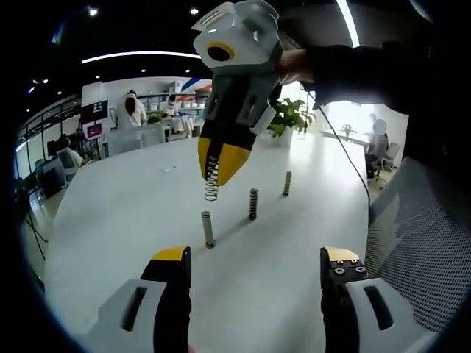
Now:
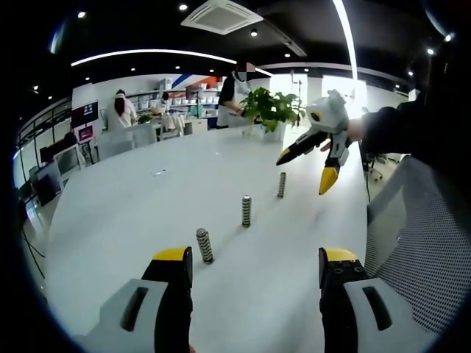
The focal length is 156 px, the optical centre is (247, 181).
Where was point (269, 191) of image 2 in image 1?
[275, 189]
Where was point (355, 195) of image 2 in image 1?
[357, 196]
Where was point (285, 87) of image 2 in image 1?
[293, 94]
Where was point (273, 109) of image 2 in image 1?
[281, 114]
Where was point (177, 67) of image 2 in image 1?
[187, 70]
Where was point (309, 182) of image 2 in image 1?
[313, 181]
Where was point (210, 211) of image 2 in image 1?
[217, 205]
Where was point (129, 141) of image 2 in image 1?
[138, 140]
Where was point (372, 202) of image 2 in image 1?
[373, 203]
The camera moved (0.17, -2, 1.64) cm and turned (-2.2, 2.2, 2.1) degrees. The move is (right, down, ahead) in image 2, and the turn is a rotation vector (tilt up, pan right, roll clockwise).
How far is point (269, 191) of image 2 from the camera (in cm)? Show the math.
Match in image 1: (275, 189)
Lens distortion: small
Without the rotation = (275, 189) rotated by (2.2, -2.2, -2.1) degrees = (269, 182)
Shift in y = 182 - 191 = -9 px, too small to triangulate
Depth by eye ≈ 37.4 cm
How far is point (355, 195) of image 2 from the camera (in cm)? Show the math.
Match in image 1: (357, 196)
Lens distortion: too large to triangulate
Depth by eye ≈ 35.7 cm
